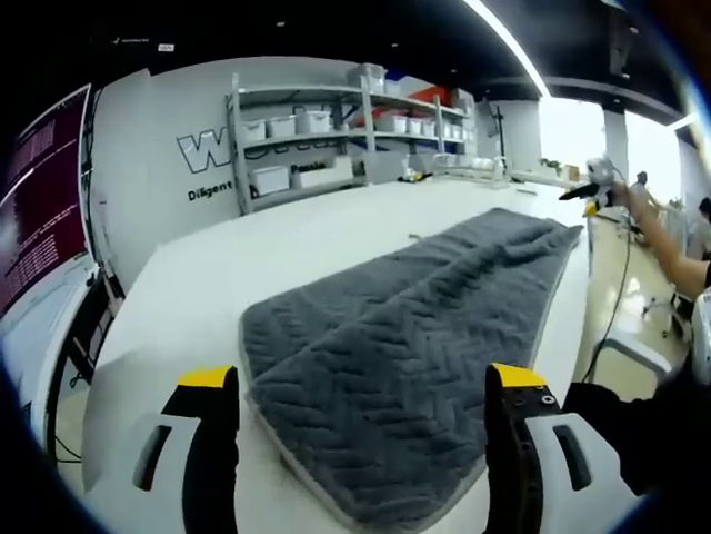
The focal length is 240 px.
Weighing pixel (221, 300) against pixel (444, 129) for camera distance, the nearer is pixel (221, 300).
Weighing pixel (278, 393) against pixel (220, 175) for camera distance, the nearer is pixel (278, 393).
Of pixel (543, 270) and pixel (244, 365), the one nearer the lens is pixel (244, 365).
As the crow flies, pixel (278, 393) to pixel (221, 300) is 24 cm.
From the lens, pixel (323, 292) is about 30 cm away.
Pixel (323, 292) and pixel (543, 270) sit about 32 cm from each other.
